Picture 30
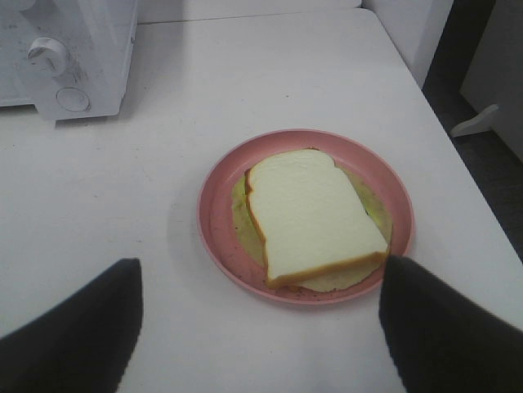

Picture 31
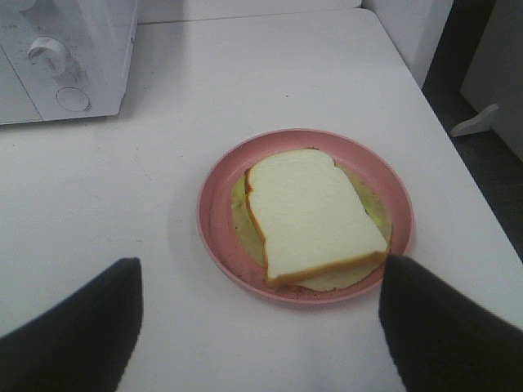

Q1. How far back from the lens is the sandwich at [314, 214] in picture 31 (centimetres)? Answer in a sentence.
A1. The distance between the lens and the sandwich at [314, 214] in picture 31 is 37.2 cm.

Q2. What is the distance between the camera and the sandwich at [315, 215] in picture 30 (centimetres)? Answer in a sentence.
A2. From where the picture was taken, the sandwich at [315, 215] in picture 30 is about 37.2 cm away.

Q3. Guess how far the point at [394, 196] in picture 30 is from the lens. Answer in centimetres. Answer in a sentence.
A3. The point at [394, 196] in picture 30 sits 42.2 cm from the camera.

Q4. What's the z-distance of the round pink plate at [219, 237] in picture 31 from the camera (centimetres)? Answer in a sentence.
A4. From the lens, the round pink plate at [219, 237] in picture 31 is about 40.4 cm away.

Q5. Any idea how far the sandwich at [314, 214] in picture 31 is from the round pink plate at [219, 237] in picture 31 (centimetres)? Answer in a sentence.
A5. The distance from the sandwich at [314, 214] in picture 31 to the round pink plate at [219, 237] in picture 31 is 9.9 cm.

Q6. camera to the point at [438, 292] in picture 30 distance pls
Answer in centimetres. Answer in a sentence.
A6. In camera coordinates, the point at [438, 292] in picture 30 has a depth of 9.5 cm.

